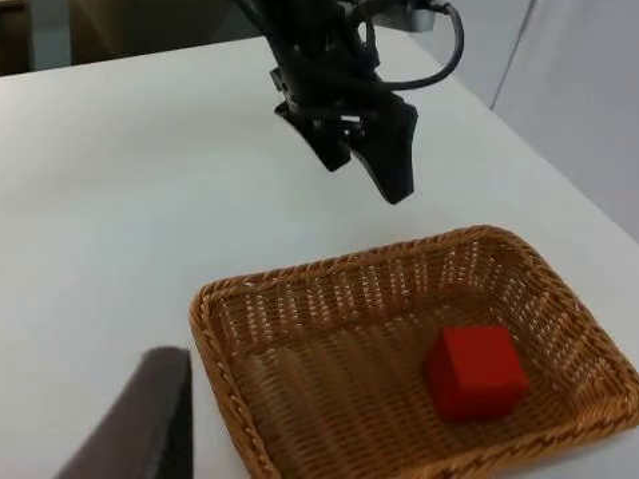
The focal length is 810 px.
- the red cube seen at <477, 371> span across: 7 cm.
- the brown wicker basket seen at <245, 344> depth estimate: 62 cm.
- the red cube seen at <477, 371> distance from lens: 57 cm.
